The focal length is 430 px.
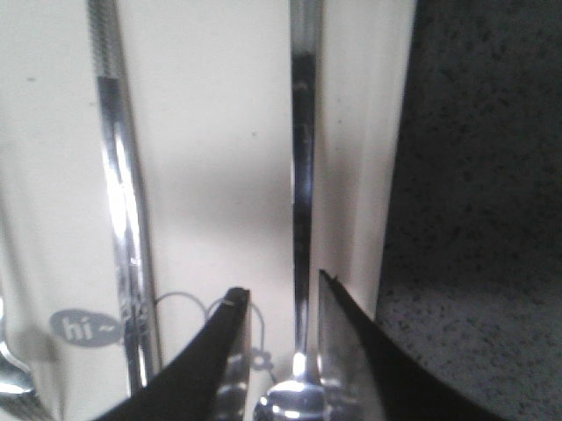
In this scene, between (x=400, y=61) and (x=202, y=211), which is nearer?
(x=400, y=61)

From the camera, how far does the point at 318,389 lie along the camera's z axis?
0.545 ft

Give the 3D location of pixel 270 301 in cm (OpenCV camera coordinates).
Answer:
(-0.3, 3.8, 16.4)

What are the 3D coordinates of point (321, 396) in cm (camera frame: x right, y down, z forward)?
(1.6, 7.4, 16.4)

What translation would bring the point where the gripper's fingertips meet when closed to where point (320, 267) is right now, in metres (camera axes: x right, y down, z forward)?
(0.012, -0.008, 0.041)

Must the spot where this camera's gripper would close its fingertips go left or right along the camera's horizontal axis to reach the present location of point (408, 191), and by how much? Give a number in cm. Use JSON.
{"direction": "right", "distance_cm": 4.1}

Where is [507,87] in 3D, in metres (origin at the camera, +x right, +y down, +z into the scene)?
(0.070, -0.035, 0.134)

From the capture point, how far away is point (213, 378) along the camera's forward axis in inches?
2.86

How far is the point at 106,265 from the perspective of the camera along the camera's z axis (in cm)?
16.8

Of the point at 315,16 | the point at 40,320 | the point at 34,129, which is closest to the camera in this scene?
the point at 315,16

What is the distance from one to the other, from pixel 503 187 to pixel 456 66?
0.04m

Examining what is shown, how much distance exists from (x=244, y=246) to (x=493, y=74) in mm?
99

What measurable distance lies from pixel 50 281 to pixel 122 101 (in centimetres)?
8.1

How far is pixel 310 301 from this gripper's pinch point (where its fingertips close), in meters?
0.05

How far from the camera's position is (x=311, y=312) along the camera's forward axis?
0.16 m

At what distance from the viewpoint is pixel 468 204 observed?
0.15m

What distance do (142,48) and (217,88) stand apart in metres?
0.03

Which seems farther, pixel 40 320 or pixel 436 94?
pixel 40 320

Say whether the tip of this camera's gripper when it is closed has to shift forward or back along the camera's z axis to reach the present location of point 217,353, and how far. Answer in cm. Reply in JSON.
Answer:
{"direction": "back", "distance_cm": 3.6}

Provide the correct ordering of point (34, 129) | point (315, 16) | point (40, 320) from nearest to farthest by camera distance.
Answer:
1. point (315, 16)
2. point (34, 129)
3. point (40, 320)

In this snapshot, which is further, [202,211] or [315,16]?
[202,211]

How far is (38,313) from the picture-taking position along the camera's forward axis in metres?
0.18

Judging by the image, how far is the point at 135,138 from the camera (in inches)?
5.98

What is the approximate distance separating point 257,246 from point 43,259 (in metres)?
0.09

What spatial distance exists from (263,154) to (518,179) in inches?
3.29

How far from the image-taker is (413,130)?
14.1 cm

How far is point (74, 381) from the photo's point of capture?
186mm
